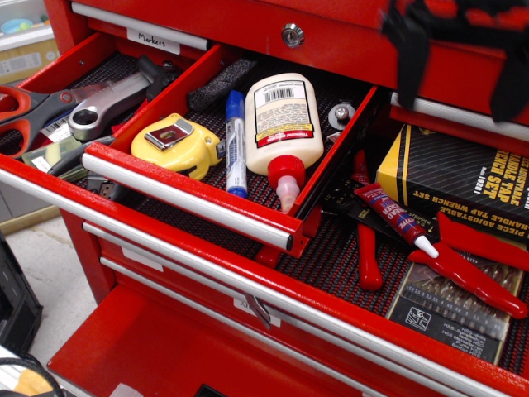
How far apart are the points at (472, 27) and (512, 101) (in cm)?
4.4
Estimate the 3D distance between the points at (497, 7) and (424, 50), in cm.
3.7
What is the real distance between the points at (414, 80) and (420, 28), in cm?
2.9
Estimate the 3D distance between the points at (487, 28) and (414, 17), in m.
0.04
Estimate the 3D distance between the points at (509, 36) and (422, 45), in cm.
4.3
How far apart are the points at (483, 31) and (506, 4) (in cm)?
2.2
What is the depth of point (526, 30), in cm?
25.9
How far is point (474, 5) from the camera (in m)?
0.24
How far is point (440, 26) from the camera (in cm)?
25.4
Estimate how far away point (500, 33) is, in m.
0.25
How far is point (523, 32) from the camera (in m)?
0.25
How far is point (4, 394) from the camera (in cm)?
25.5
